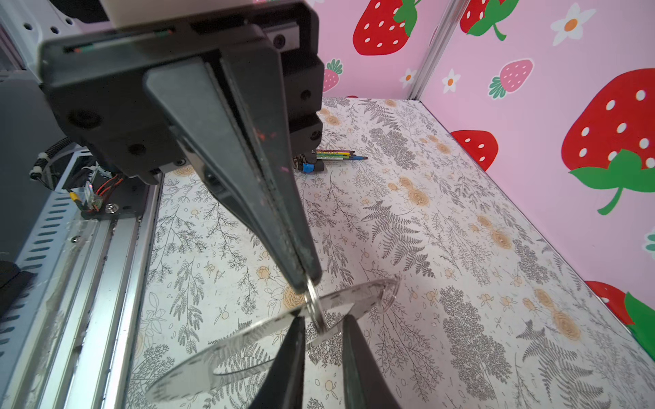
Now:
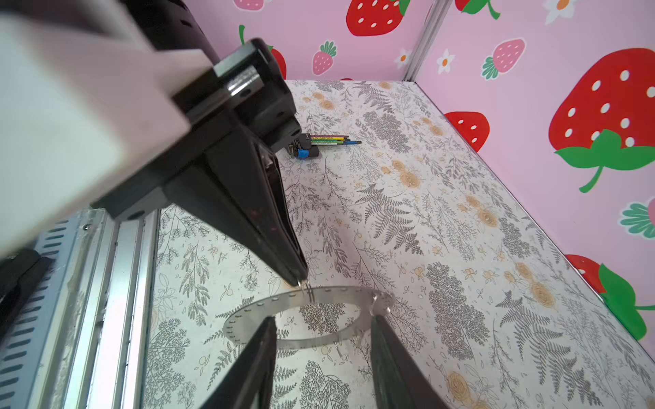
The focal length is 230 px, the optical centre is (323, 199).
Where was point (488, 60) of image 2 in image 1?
[494, 79]
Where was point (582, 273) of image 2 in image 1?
[606, 302]
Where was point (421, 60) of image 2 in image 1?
[426, 79]
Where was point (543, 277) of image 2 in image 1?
[565, 306]
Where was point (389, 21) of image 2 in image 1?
[395, 42]
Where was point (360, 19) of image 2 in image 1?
[367, 39]
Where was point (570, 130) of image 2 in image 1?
[585, 149]
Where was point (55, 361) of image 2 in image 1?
[22, 392]
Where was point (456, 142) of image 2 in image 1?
[464, 161]
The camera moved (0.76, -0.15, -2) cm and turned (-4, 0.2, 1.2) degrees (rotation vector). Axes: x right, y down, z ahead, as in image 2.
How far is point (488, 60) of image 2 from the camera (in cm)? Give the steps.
In image 1: (494, 79)
Lens distortion: small, but non-square pixels can throw off triangulation
Estimated depth ≈ 57.6 cm
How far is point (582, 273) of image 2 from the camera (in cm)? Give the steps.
In image 1: (606, 302)
Lens distortion: small
Without the rotation = (606, 302) rotated by (4, -0.2, -1.2) degrees = (598, 277)
Disparity in x = 598 - 582 = 16 px
Pixels from centre = 598 - 323 = 275 px
Depth = (focal length · move right - pixels from centre · move ahead) / disparity = (230 · 0.76 - 275 · (-2)) / 16 = (174.8 - (-550)) / 16 = 724.8 / 16 = 45.3 cm
